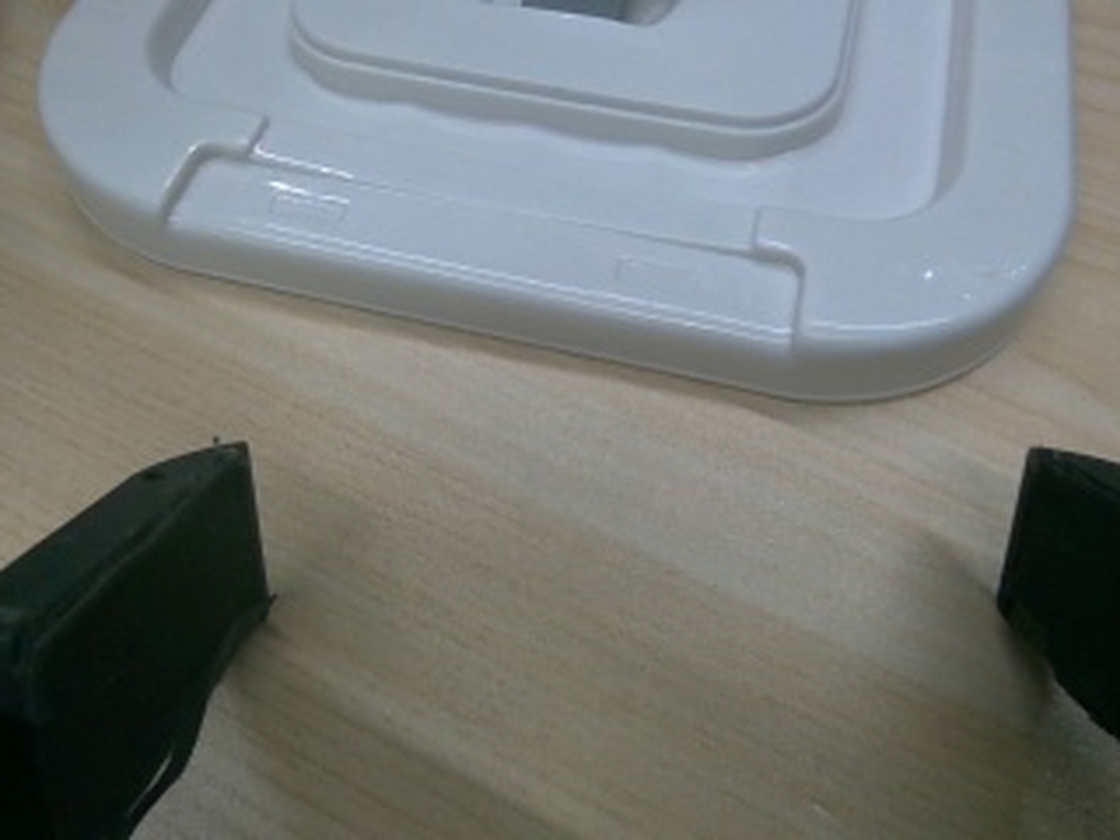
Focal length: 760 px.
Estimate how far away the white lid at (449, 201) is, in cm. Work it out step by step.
Real span ≈ 15.0 cm
Endpoints: (82, 201), (1072, 201)
Span in pixels = 1072 - 82 = 990 px
Distance from the camera = focal length · real span / span in pixels = 760 · 15.0 / 990 = 11.5 cm
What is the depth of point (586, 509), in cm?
10.3
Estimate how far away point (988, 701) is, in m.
0.091
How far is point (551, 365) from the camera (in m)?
0.113
